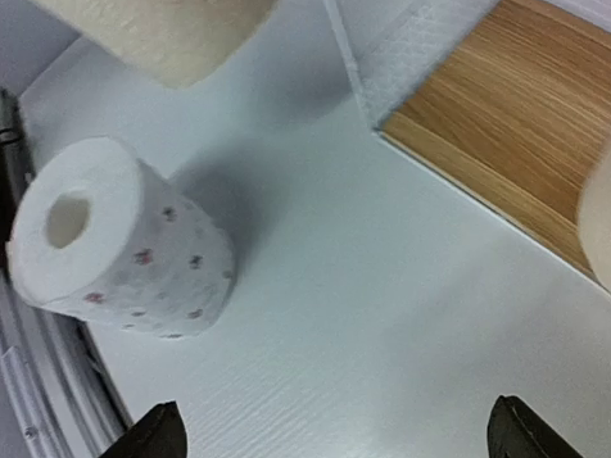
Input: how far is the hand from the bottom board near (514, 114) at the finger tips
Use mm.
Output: 257 mm
